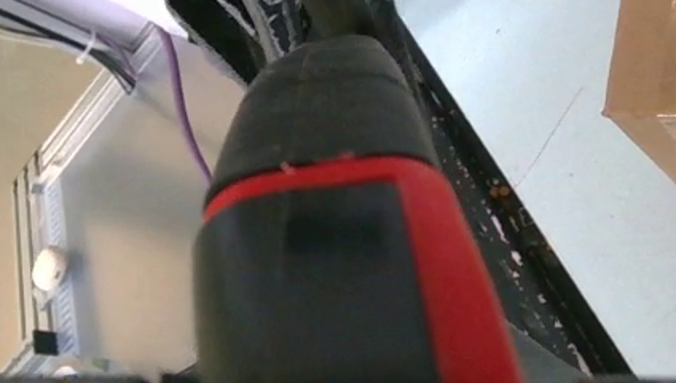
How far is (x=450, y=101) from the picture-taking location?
50.4 cm

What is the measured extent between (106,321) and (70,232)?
16.2 centimetres

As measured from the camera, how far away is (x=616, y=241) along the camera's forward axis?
375mm

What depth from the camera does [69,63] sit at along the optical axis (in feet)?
2.883

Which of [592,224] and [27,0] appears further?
[27,0]

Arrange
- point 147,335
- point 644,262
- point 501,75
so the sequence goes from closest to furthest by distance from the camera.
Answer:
point 644,262
point 501,75
point 147,335

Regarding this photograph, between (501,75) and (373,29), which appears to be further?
(501,75)

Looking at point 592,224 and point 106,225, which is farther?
point 106,225

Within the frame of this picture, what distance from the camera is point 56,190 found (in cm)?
90.0

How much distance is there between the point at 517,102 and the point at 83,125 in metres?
0.627

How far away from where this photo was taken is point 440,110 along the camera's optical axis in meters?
0.510

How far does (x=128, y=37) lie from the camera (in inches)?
32.91

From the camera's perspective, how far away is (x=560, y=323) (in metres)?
0.390

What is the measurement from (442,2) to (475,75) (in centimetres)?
7.7

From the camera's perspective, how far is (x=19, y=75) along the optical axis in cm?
88.1

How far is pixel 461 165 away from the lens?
0.478m

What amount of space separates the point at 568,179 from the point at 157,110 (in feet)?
1.665

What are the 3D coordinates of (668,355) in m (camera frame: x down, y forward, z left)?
(0.083, 0.341, -0.169)

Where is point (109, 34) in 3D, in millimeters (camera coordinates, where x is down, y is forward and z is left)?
(-187, 826, 270)

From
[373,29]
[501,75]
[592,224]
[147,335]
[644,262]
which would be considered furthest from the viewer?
[147,335]

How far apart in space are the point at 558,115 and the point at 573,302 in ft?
0.381

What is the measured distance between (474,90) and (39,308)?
1.974 feet

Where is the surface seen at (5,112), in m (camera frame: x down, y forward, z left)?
(-0.103, 0.910, 0.428)
